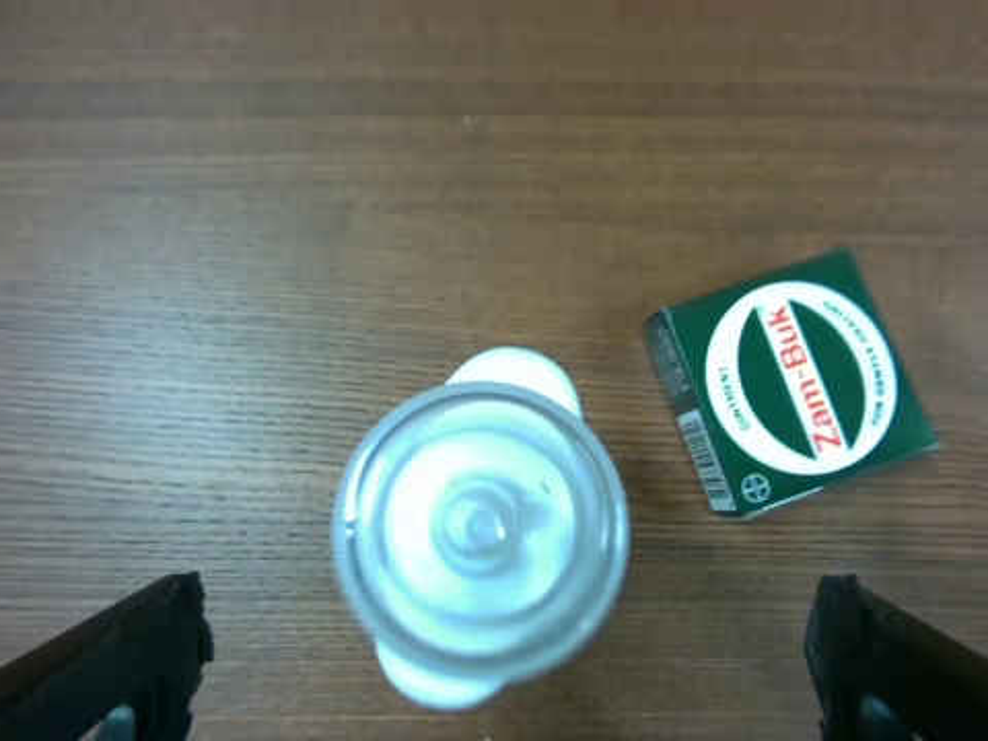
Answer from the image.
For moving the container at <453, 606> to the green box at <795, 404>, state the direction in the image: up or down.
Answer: up
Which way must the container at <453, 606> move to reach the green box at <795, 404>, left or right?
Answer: right
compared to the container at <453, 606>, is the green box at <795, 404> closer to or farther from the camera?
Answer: farther
